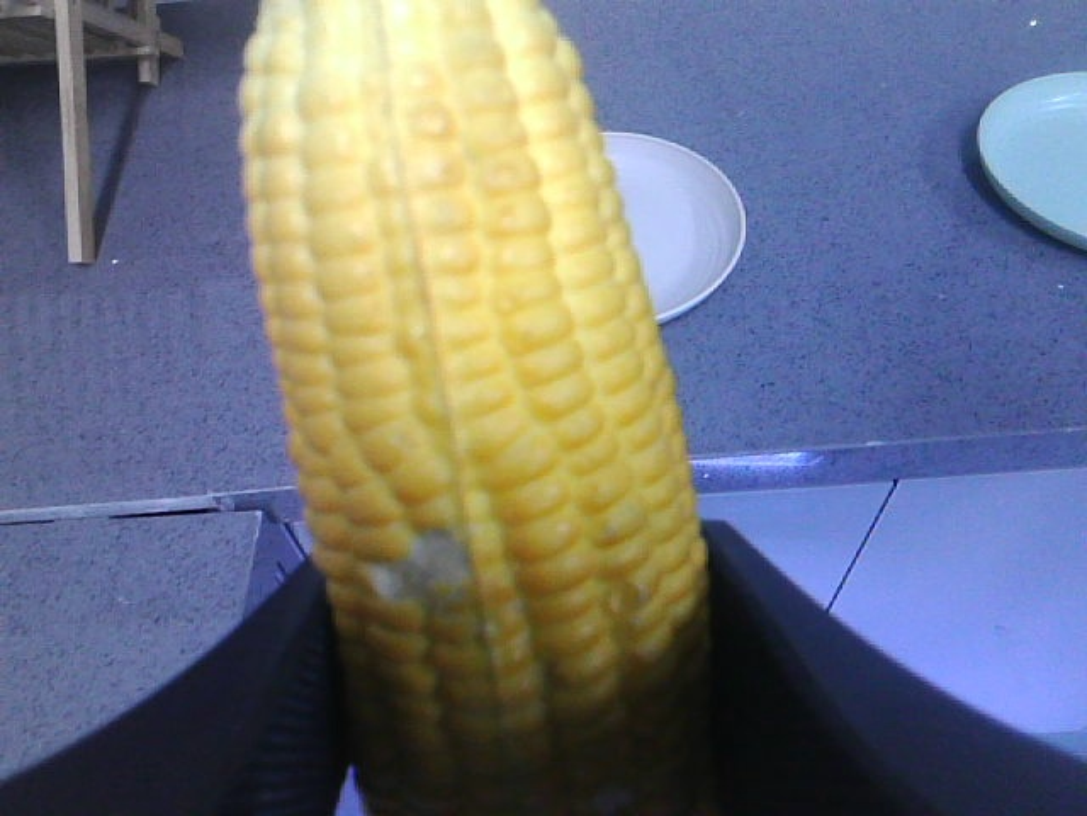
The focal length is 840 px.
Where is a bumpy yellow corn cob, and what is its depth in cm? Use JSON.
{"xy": [488, 449], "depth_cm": 8.7}
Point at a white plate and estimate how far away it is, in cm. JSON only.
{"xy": [685, 208], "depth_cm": 63.8}
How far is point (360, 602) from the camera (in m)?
0.094
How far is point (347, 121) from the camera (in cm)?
8.4
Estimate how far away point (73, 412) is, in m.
0.565
